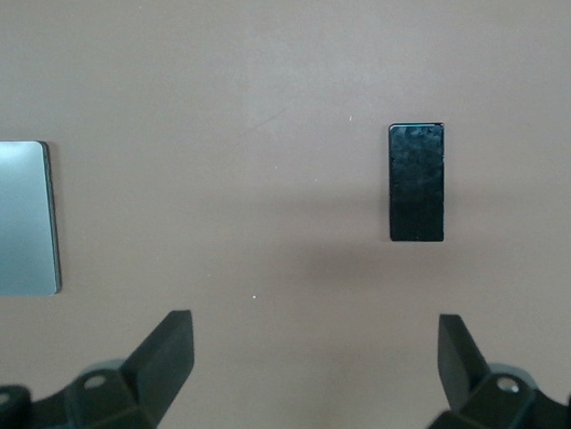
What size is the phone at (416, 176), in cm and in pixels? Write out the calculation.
Real size ~ 15.6 cm
Endpoints: (416, 123), (416, 241)
Apparent size = 241 - 123 = 118 px
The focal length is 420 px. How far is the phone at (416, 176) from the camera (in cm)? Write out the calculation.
Depth = focal length * real size / apparent size = 420 * 15.6 / 118 = 55.5 cm
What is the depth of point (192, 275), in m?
0.574
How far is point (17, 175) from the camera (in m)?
0.554
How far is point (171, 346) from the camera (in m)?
0.131
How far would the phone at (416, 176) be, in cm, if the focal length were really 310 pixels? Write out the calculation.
Depth = focal length * real size / apparent size = 310 * 15.6 / 118 = 41.0 cm
